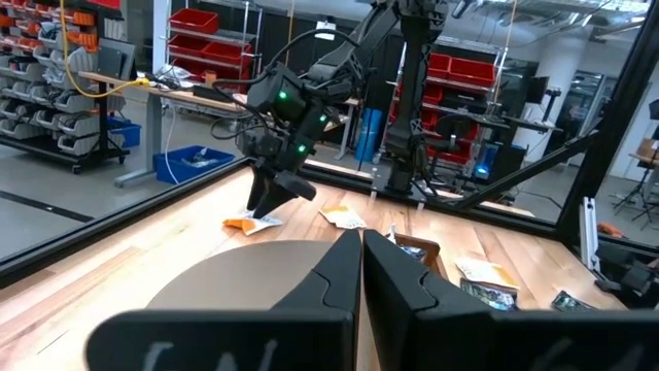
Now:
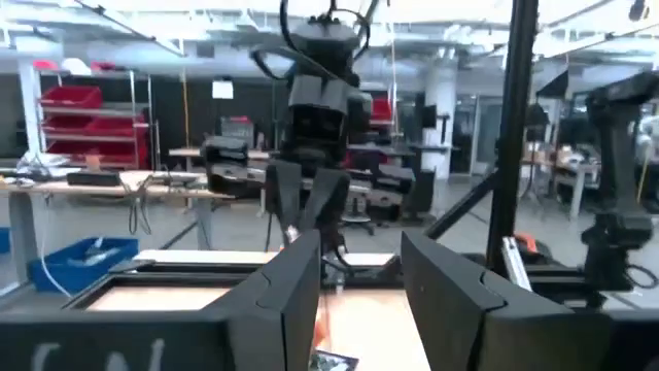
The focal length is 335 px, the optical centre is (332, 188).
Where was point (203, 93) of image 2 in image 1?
[306, 31]
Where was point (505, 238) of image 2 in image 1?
[585, 197]
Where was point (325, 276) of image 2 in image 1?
[411, 194]
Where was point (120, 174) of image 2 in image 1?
[233, 94]
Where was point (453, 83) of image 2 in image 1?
[577, 57]
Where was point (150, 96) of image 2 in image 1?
[259, 28]
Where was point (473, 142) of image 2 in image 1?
[581, 128]
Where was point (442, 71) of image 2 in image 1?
[567, 40]
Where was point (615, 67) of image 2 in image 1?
out of view
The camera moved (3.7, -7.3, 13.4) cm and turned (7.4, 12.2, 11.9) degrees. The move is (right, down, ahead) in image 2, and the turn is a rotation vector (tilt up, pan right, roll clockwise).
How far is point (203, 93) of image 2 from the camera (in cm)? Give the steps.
Match in image 1: (306, 31)
Lens distortion: small
Without the rotation = (306, 31) rotated by (-7.4, -12.2, -11.9) degrees = (207, 91)
Parallax in x = 207 - 203 = 4 px, too small to triangulate
Depth ≈ 437.7 cm
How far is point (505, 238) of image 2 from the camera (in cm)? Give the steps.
Match in image 1: (585, 197)
Lens distortion: small
Without the rotation = (585, 197) rotated by (-7.4, -12.2, -11.9) degrees = (489, 197)
Parallax in y = 197 - 238 = -41 px
Pixels from centre = 197 - 188 = 9 px
Depth = (focal length × move down - pixels from centre × move ahead) / parallax = (335 × (-7.3) - 9 × 13.4) / (-41) = (-2445.5 - 120.6) / (-41) = -2566.1 / (-41) = 62.6 cm
